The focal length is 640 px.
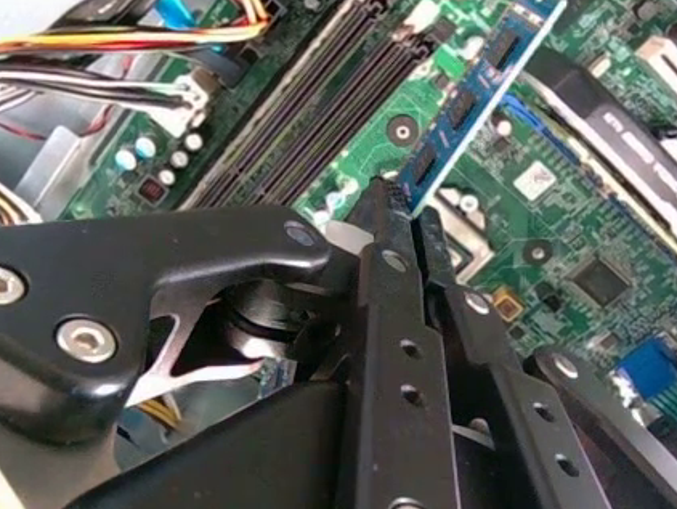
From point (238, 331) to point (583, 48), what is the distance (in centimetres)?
17.1

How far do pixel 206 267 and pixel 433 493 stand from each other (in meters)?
0.049

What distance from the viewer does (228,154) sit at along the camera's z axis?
237 mm

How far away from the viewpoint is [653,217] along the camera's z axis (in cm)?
17.4

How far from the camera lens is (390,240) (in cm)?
14.0

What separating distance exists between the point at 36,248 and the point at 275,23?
0.158 meters

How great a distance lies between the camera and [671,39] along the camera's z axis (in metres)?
0.213

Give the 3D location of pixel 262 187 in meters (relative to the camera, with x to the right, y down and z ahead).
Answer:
(-0.029, -0.026, 0.245)

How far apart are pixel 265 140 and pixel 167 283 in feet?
0.493

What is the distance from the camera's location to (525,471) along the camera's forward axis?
0.082 meters

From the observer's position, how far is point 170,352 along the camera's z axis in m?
0.105

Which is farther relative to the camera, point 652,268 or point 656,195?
point 652,268

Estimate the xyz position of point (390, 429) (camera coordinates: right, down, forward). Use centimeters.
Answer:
(0.7, 2.2, 7.9)

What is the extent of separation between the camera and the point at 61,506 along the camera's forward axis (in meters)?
0.068

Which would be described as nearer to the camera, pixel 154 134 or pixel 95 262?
pixel 95 262

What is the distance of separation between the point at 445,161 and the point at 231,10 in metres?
0.107

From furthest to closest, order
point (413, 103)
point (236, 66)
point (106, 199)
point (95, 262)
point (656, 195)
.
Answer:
point (106, 199), point (413, 103), point (236, 66), point (656, 195), point (95, 262)

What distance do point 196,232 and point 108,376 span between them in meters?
0.037

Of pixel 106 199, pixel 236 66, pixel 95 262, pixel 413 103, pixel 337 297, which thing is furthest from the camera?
pixel 106 199

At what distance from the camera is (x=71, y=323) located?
7.8cm

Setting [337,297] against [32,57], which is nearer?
[337,297]

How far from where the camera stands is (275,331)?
0.120 meters

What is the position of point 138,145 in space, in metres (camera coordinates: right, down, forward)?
(-0.074, -0.040, 0.237)
